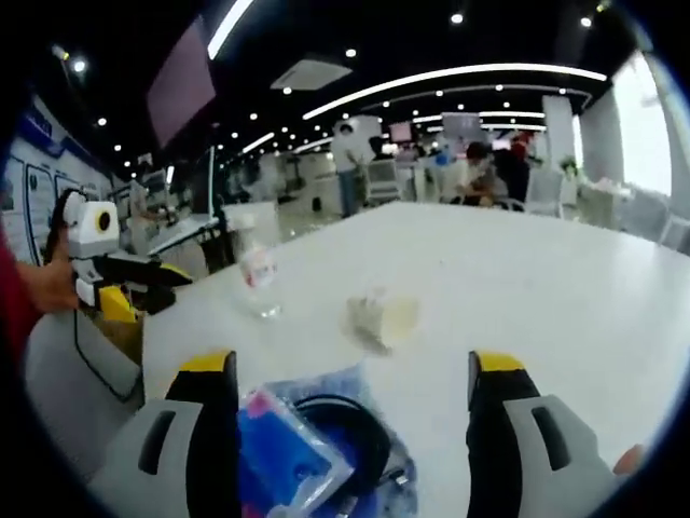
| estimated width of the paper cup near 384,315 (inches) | 2.3 |
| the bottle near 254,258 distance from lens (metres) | 0.337 |
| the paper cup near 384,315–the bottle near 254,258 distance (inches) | 8.5 |
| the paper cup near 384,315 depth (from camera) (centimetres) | 25.5 |
